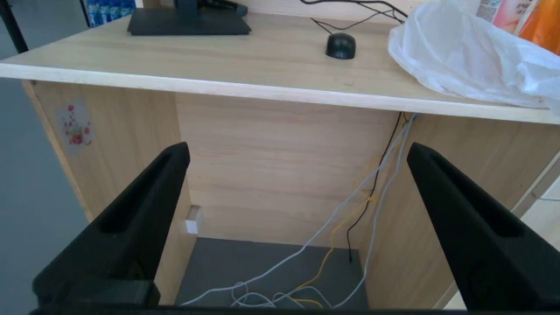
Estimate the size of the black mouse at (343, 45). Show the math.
Real span ≈ 5.1 cm
Edge pixels: (326, 45), (355, 45)
Span in the image = 355 − 326 = 29 px
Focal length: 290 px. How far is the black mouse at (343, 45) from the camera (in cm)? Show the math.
Distance from the camera = focal length × real span / span in the image = 290 × 5.1 / 29 = 51.0 cm
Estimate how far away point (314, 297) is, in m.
1.186
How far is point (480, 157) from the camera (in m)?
0.604
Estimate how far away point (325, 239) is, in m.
1.312
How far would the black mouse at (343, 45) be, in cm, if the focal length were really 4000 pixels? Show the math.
Distance from the camera = focal length × real span / span in the image = 4000 × 5.1 / 29 = 703.4 cm
